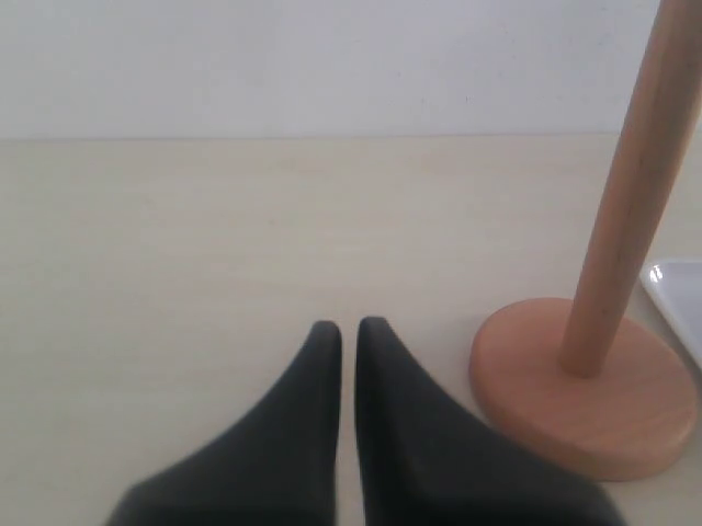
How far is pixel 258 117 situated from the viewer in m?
0.670

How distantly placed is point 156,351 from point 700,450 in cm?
33.7

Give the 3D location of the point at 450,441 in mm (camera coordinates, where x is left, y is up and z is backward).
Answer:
(-13, -26, -69)

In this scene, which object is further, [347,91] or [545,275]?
[347,91]

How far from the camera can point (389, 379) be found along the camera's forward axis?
0.088 metres

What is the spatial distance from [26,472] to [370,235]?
30.6cm

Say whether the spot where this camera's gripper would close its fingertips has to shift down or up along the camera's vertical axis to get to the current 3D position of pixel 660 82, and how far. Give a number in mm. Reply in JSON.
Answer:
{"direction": "up", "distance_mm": 90}

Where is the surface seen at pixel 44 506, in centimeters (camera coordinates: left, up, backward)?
(15.7, -13.8, -28.0)

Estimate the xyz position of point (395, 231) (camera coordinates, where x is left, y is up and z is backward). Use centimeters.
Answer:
(-4.3, 0.6, -49.8)

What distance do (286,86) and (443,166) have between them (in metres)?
0.211

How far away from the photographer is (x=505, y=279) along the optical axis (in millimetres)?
436

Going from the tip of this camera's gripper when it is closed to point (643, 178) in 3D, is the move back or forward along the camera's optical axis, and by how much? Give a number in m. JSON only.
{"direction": "forward", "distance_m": 0.106}

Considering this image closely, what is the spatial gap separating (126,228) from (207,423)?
0.829 feet

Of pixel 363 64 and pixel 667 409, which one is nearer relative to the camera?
pixel 667 409

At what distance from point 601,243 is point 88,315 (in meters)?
0.351

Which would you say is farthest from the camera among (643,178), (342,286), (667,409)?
(342,286)

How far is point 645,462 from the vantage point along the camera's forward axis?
280mm

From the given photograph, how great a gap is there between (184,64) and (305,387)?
618mm

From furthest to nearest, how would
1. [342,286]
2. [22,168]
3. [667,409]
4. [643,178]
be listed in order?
[22,168]
[342,286]
[667,409]
[643,178]

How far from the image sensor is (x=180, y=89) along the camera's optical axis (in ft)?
2.122

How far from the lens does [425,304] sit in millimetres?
411

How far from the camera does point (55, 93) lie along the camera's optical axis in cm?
64.4

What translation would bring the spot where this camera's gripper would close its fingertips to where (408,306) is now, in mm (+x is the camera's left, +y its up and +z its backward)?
(-44, -19, -289)

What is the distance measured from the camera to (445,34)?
0.625 metres

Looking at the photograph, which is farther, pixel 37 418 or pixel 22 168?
pixel 22 168

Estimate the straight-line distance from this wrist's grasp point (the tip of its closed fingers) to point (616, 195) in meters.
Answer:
0.174

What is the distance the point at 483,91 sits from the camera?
0.665 meters
